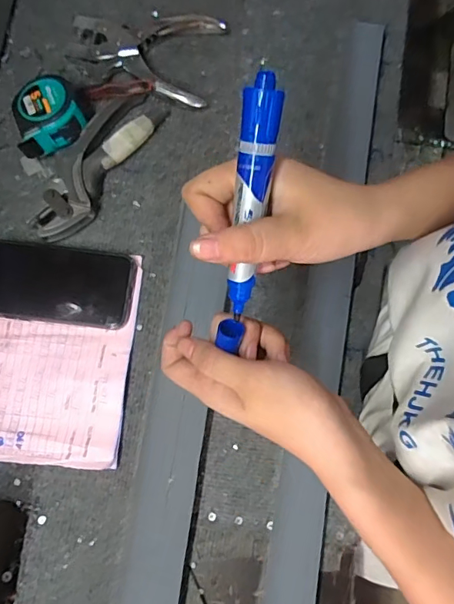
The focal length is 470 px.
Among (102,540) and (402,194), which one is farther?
(102,540)

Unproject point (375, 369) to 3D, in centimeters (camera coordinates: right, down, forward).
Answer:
(12.8, 5.8, 40.6)

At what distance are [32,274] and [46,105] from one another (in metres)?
0.16

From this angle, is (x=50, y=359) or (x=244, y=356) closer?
(x=244, y=356)

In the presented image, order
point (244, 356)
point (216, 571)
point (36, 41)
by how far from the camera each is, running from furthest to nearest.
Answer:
point (36, 41)
point (216, 571)
point (244, 356)

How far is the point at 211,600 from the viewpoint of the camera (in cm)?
40.2

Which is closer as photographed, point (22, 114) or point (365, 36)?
point (22, 114)

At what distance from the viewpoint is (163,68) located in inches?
19.44

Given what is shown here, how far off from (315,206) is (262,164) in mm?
39

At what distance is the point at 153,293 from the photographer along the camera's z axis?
0.45 meters

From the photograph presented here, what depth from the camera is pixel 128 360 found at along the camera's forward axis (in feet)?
1.43

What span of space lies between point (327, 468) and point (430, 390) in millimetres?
84

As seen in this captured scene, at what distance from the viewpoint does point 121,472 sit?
42.1 centimetres

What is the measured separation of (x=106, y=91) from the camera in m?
0.48

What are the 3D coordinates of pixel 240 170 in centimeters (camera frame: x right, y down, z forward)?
(0.7, -6.7, 24.2)

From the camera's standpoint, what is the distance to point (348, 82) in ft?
1.59

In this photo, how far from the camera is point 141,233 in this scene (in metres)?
0.46

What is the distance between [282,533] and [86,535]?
0.560 feet

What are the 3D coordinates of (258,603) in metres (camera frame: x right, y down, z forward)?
(0.027, 0.259, 0.404)

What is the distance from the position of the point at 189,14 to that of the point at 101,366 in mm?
371

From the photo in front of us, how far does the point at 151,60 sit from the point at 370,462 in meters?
0.44

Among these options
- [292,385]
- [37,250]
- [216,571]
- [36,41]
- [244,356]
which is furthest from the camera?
[36,41]

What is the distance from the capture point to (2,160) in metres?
0.48
